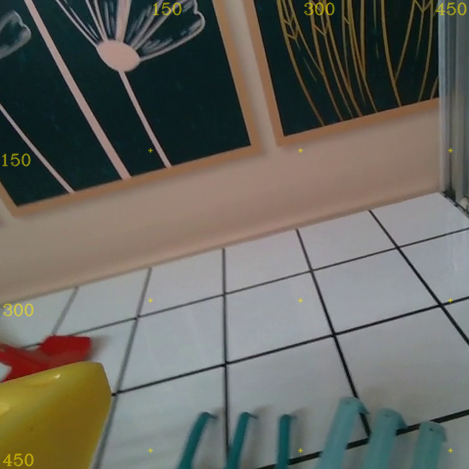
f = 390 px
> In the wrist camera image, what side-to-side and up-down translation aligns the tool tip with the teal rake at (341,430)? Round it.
The move is 3cm right and 14cm down.
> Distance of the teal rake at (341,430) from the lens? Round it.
Roughly 24cm.
